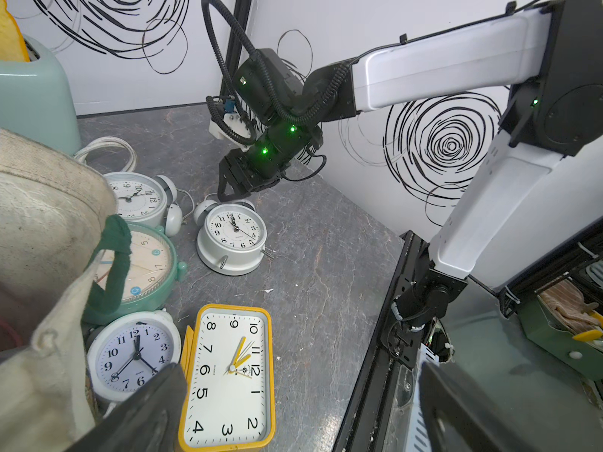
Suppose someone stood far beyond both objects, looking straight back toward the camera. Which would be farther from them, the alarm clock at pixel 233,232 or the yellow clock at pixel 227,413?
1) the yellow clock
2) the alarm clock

1

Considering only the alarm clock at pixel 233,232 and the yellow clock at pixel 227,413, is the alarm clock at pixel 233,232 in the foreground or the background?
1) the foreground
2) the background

2

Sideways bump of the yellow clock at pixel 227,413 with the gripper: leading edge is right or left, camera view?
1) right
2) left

2

